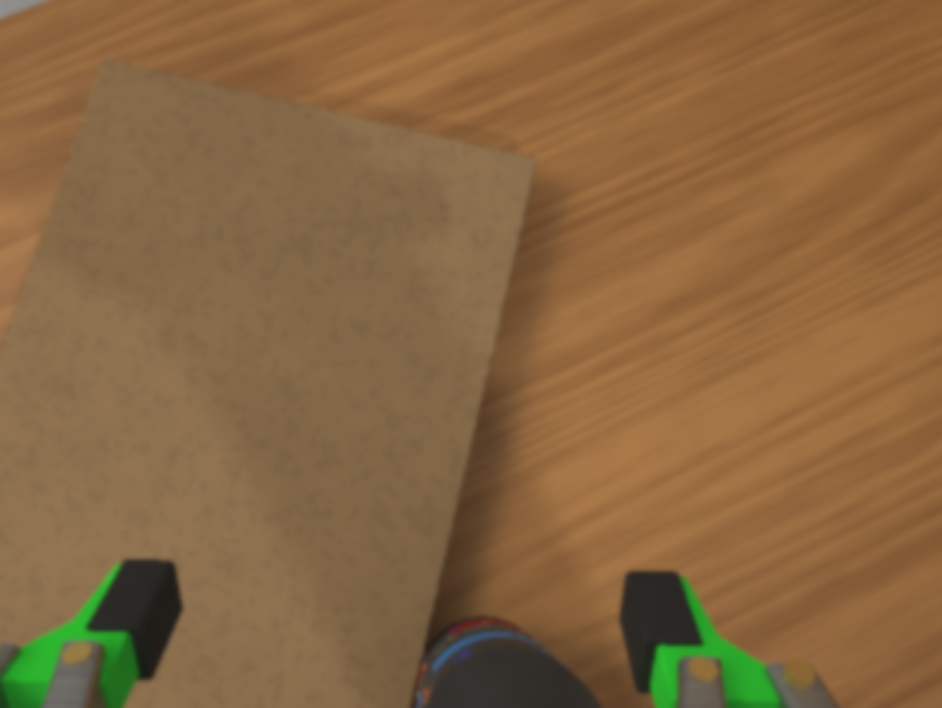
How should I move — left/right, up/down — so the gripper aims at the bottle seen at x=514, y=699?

2.4 centimetres to the right / 4.1 centimetres down

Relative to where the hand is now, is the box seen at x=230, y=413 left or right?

left

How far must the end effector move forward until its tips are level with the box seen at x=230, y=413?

13.7 centimetres

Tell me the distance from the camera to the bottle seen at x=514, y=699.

18.6 centimetres

